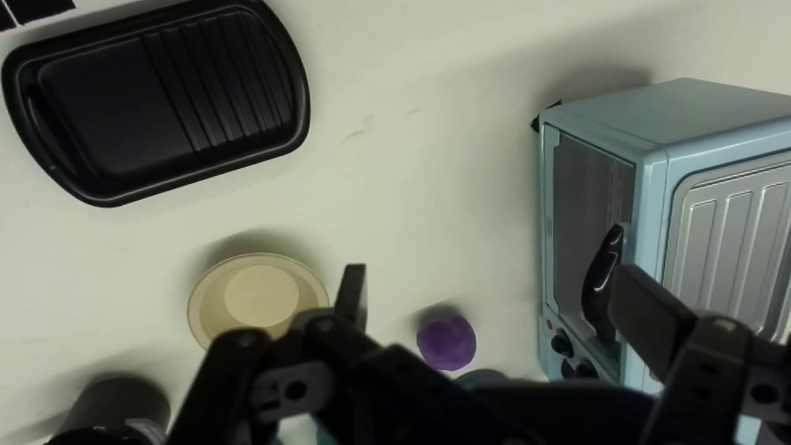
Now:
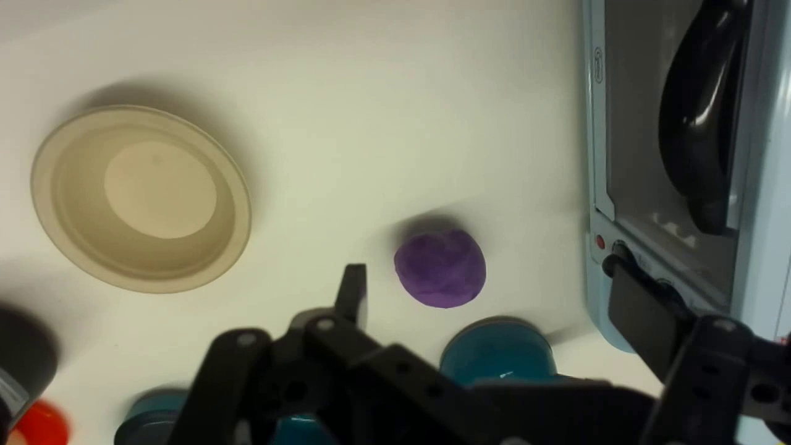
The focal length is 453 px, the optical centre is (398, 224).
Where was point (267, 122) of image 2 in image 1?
[339, 252]
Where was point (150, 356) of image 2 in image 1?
hidden
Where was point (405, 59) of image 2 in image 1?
[430, 213]
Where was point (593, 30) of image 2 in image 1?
[545, 206]
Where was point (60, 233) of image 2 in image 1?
[200, 331]
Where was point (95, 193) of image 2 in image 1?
[220, 301]
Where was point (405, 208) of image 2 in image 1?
[423, 301]
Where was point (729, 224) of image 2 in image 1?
[616, 339]
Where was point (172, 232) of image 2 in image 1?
[265, 323]
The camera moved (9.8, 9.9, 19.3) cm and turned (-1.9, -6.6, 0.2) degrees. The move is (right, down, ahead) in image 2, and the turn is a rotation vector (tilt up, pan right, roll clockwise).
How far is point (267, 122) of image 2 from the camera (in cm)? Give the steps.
Same point in image 1: (339, 252)
Lens distortion: small
Without the rotation = (339, 252) rotated by (1.9, 6.6, -0.2) degrees = (392, 237)
Shift in x = 392 - 267 = 125 px
Pixels from centre = 392 - 398 = -6 px
Depth = (focal length * move right - pixels from centre * move ahead) / shift = (453 * 9.8 - (-6) * 19.3) / 125 = (4439.4 - (-115.8)) / 125 = 4555.2 / 125 = 36.4 cm
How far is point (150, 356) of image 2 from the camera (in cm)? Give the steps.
Same point in image 1: hidden, so can't triangulate
Depth: about 45.5 cm
